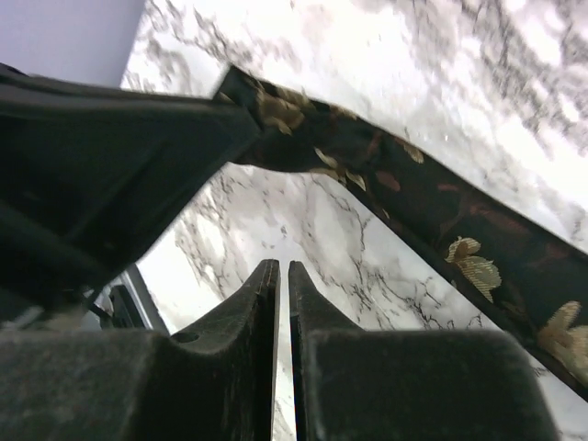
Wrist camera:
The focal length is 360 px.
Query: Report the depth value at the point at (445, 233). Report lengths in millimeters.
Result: Roughly 150 mm.
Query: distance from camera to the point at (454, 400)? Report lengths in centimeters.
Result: Maybe 2.9 cm.
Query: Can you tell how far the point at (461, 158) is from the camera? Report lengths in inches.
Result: It's roughly 6.0 in from the lens.
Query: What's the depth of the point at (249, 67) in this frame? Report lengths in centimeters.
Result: It's roughly 23.7 cm from the lens.
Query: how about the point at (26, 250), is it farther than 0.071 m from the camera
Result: Yes
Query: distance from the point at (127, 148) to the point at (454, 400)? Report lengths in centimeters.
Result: The distance is about 12.4 cm.
